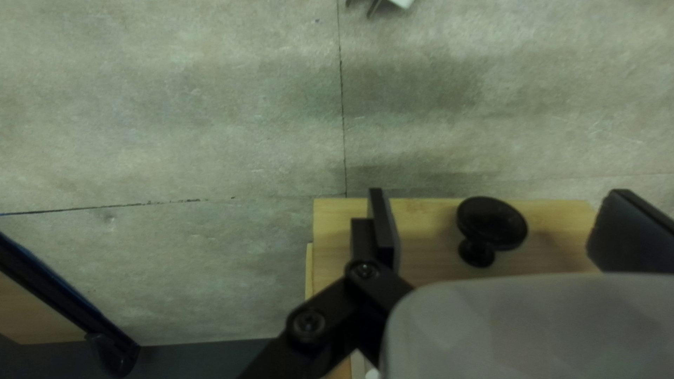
Input: How far apart are the point at <493, 175> and the point at <545, 62> in real space, point to point (centimeters)? A rough figure will do.
Output: 10
Input: So which is further, the point at <287, 83> or the point at <232, 222>?
Output: point at <232, 222>
Input: the point at <545, 62> or the point at <218, 290> nearer to camera
Output: point at <545, 62>
Input: closest to cam between the point at <103, 21> and the point at <493, 175>?
Output: point at <103, 21>
Input: In this picture, how far from the camera is the point at <44, 298> (centimeters)? A rough figure will do.
Output: 39
Input: Distance, the point at <103, 21> to the point at <218, 290> (centimeters)? A rough figure will do.
Output: 31
